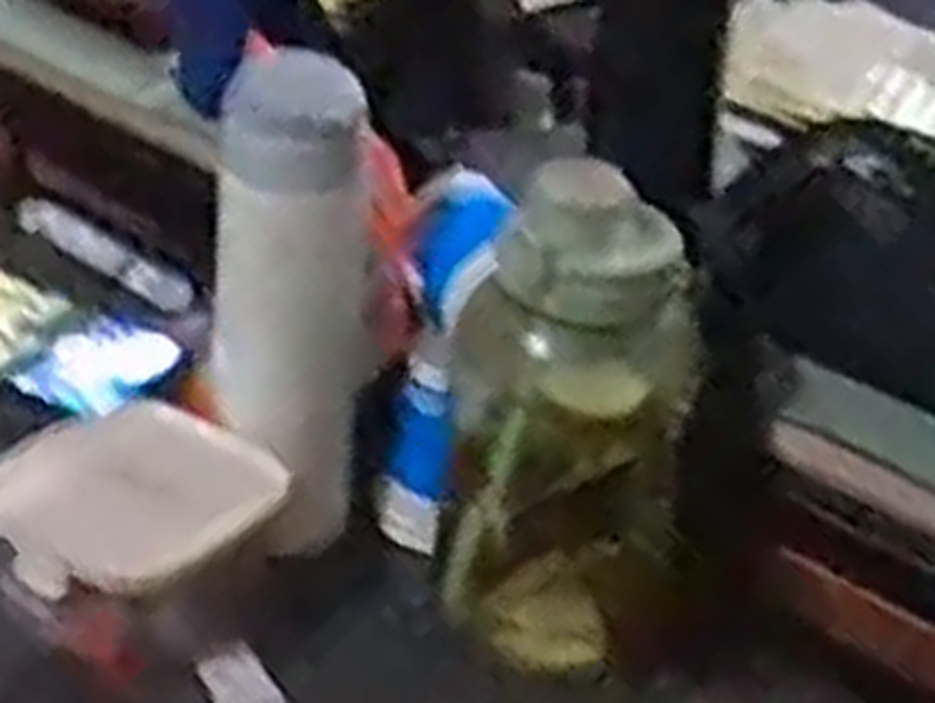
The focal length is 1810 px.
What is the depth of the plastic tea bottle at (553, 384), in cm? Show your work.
Edge pixels: (589, 157), (560, 676)
Real size ≈ 21.6 cm
Apparent size = √((589 − 560)² + (676 − 157)²) = 520 px
Distance from the camera = focal length × real size ÷ apparent size = 1810 × 21.6 ÷ 520 = 75.2 cm
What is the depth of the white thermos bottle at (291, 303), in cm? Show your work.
Edge pixels: (291, 48), (291, 556)
Real size ≈ 22.8 cm
Apparent size = 556 − 48 = 508 px
Distance from the camera = focal length × real size ÷ apparent size = 1810 × 22.8 ÷ 508 = 81.2 cm
